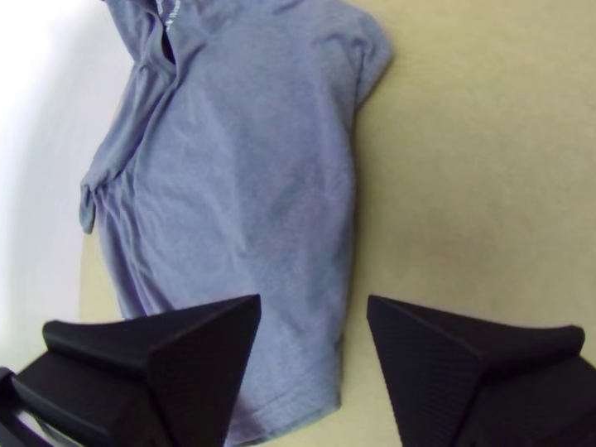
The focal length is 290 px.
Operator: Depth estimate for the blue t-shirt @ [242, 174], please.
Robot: 21.0 cm
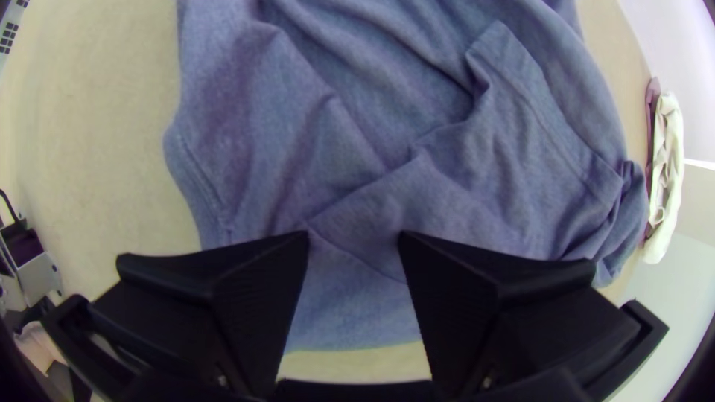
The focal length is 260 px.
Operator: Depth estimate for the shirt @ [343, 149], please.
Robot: 11.9 cm
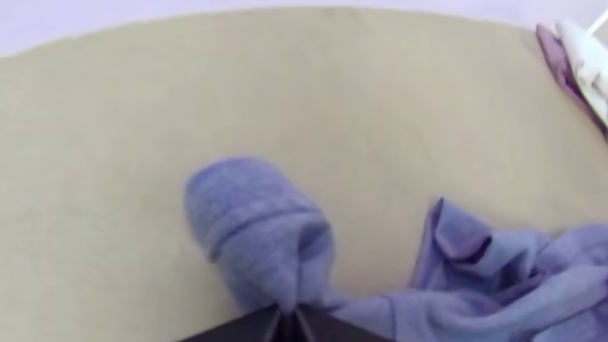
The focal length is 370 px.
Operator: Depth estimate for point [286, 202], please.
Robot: 12.0 cm
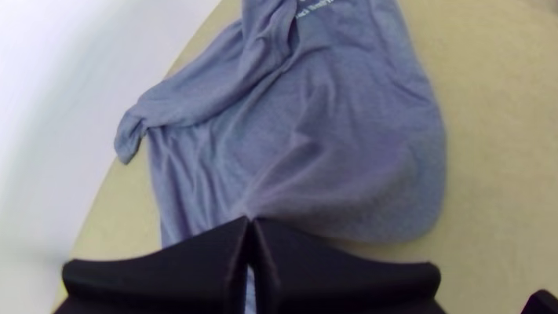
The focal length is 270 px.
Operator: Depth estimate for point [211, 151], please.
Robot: 31.3 cm
